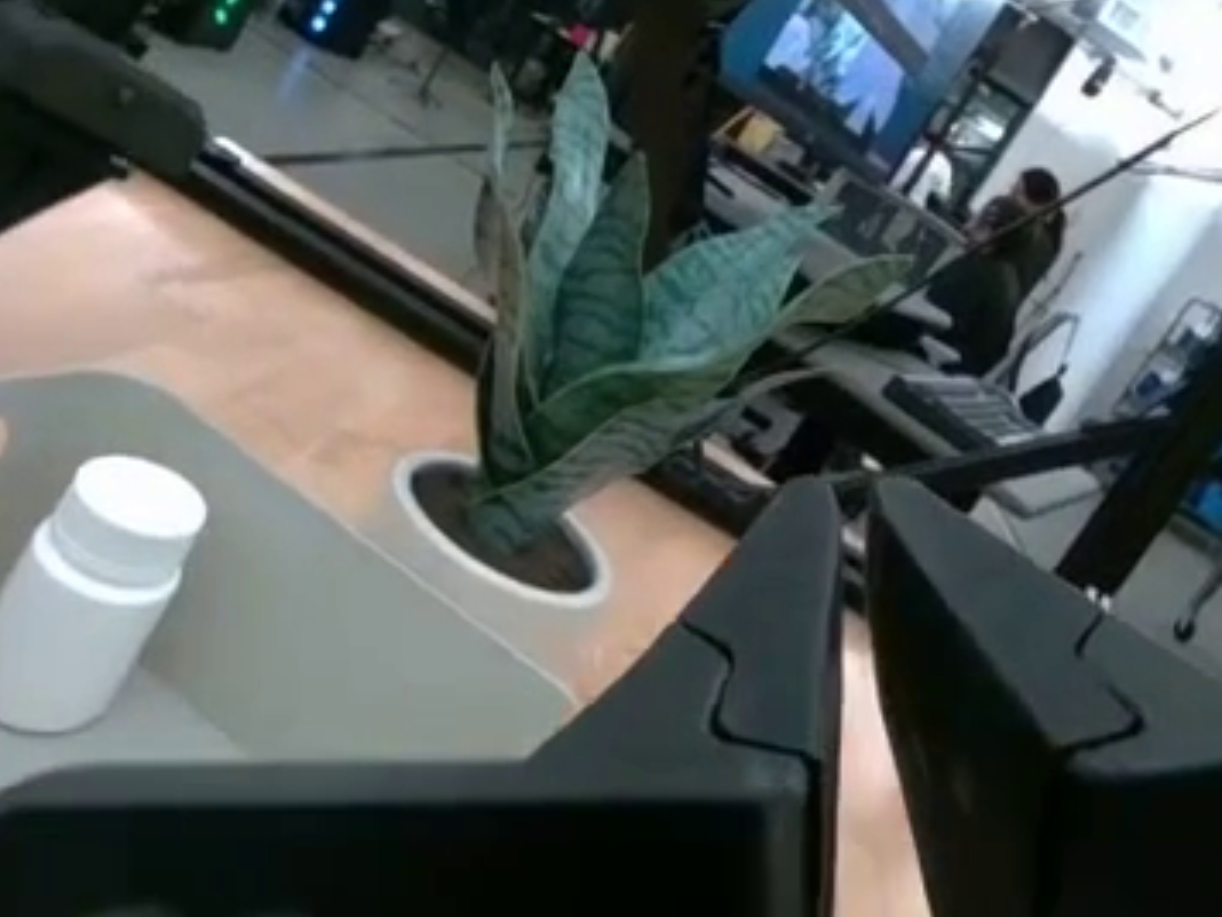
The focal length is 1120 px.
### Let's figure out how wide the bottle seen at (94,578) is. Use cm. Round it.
That'd be about 4 cm.

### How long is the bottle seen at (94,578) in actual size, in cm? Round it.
About 8 cm, I think.

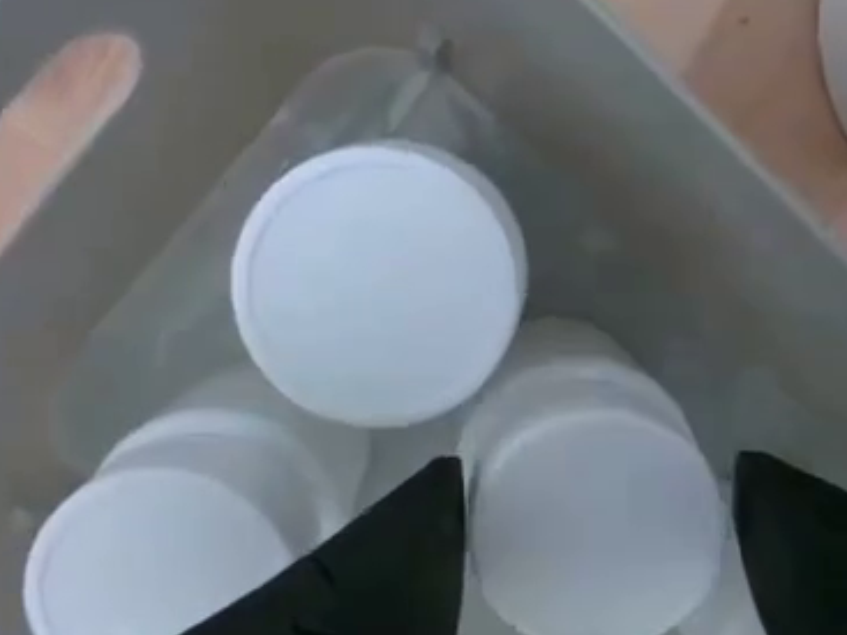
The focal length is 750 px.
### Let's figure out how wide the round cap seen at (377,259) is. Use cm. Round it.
That'd be about 4 cm.

